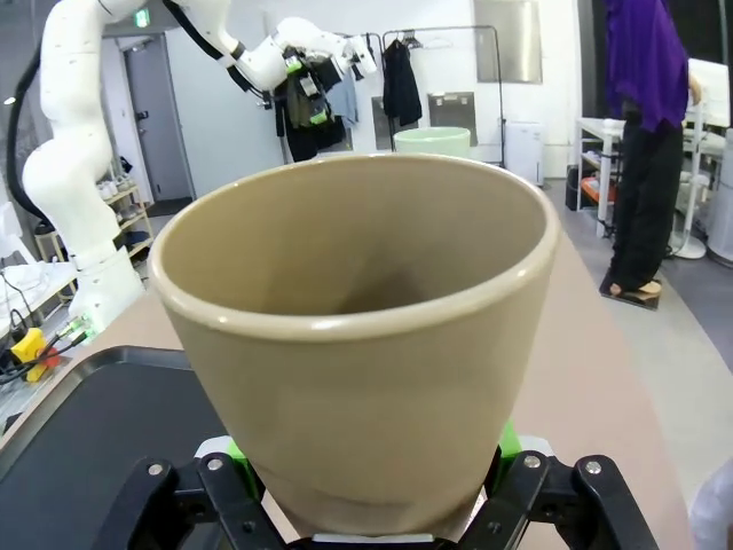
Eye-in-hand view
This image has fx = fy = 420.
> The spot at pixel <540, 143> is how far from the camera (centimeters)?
The depth is 338.1 cm.
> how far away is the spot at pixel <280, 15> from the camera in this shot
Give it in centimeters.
About 326.9 cm from the camera.
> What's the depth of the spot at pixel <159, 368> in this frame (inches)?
I'd estimate 14.7 in.
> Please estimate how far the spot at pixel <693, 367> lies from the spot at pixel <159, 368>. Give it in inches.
It's about 72.9 in.
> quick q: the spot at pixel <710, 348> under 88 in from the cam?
Yes.
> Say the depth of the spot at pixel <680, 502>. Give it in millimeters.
That's 185 mm.
